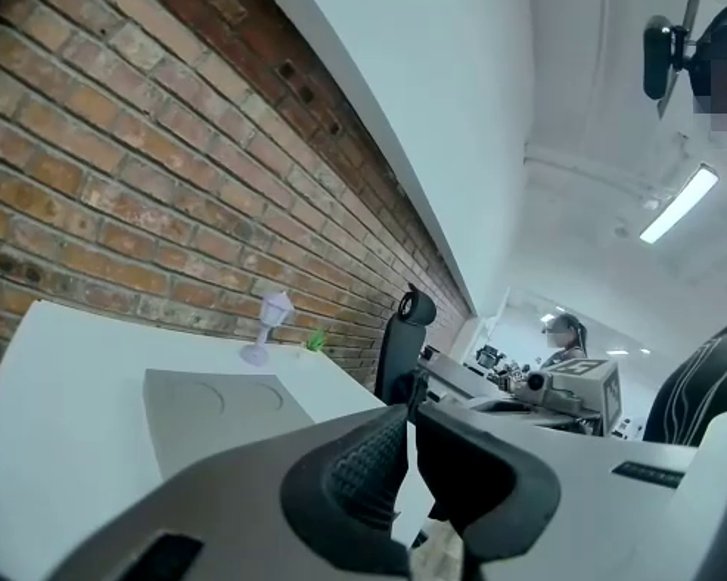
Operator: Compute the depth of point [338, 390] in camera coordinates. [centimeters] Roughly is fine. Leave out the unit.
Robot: 61
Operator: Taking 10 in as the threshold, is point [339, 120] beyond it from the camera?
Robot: yes
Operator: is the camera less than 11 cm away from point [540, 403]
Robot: no
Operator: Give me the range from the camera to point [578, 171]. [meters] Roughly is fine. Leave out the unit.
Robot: 1.20
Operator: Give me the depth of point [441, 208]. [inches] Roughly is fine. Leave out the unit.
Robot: 33
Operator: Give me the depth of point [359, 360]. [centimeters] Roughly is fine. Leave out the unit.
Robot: 113
